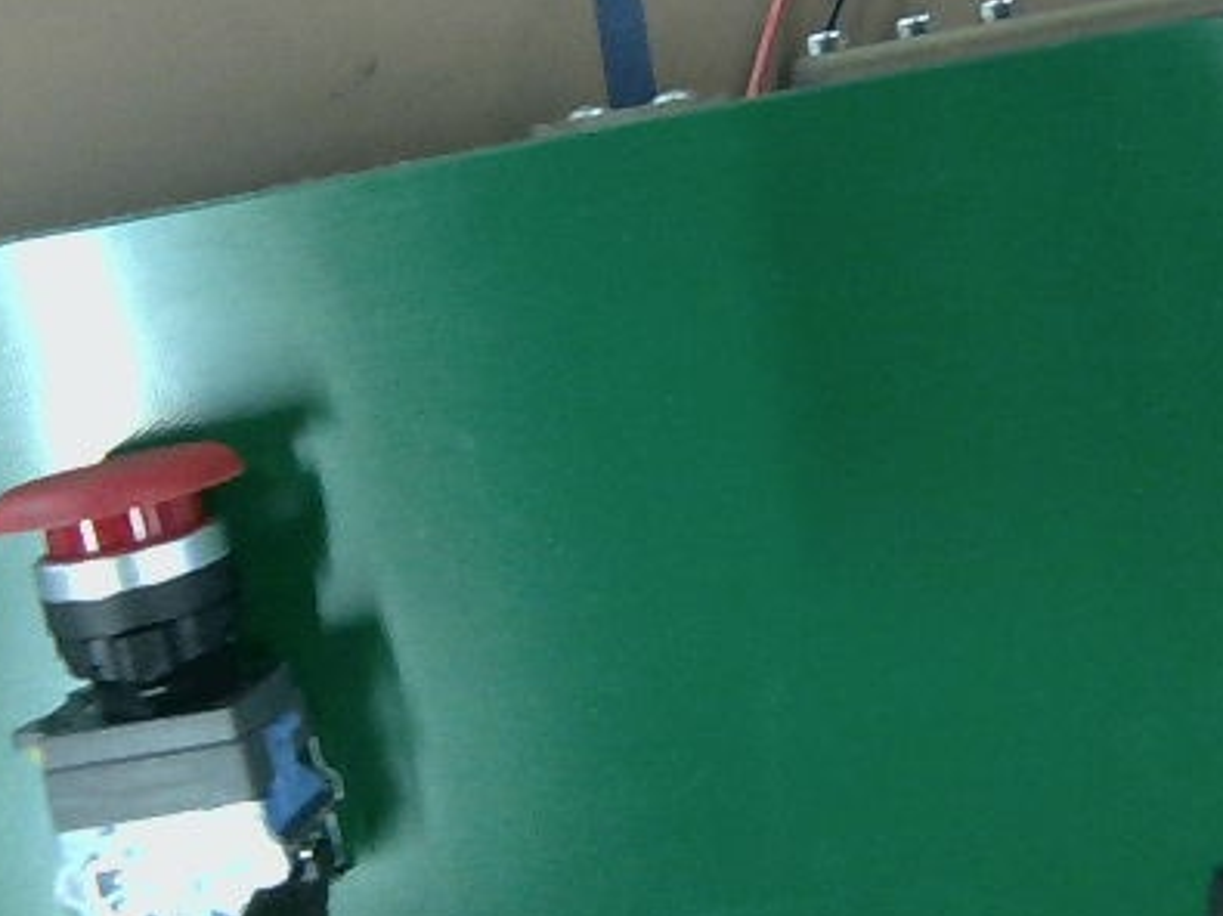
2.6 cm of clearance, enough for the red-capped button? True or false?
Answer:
true
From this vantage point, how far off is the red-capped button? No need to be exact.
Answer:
approx. 23 cm
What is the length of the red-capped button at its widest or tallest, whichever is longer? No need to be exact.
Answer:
approx. 4 cm
